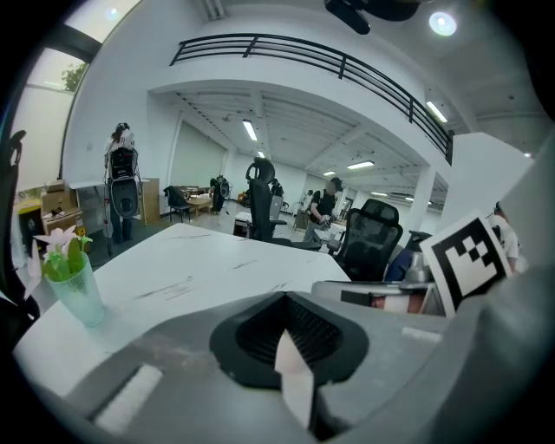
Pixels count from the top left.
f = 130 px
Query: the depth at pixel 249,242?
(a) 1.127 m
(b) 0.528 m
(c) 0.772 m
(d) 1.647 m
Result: b
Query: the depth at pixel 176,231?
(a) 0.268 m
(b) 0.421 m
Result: b
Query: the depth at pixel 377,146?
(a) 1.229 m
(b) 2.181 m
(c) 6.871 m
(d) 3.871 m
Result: b
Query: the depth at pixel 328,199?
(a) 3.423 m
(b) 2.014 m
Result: b
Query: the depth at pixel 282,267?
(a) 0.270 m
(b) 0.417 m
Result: b
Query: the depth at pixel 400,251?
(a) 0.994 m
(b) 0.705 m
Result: a
